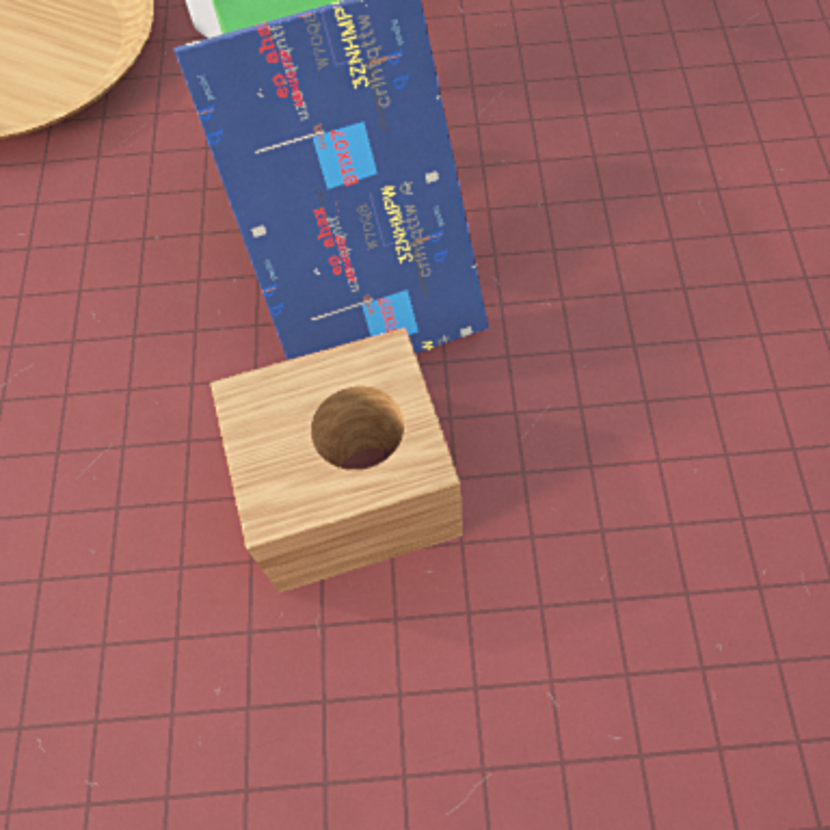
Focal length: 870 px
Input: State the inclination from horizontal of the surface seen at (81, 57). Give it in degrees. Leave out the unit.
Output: 0
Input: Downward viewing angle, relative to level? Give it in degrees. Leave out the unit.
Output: 62
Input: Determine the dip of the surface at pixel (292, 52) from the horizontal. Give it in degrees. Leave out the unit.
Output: 60
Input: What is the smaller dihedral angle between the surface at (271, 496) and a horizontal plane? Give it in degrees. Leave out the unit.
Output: 0
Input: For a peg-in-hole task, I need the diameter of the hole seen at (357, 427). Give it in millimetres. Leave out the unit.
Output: 34
